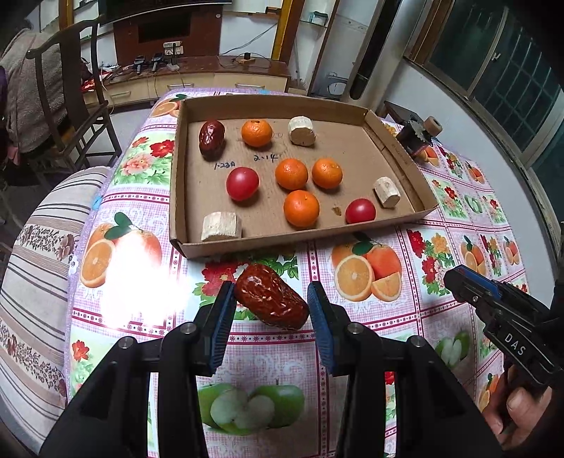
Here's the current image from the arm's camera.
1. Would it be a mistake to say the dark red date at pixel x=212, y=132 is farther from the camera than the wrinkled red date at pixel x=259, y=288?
No
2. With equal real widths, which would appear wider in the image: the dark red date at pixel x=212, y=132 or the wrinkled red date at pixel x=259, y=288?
The wrinkled red date
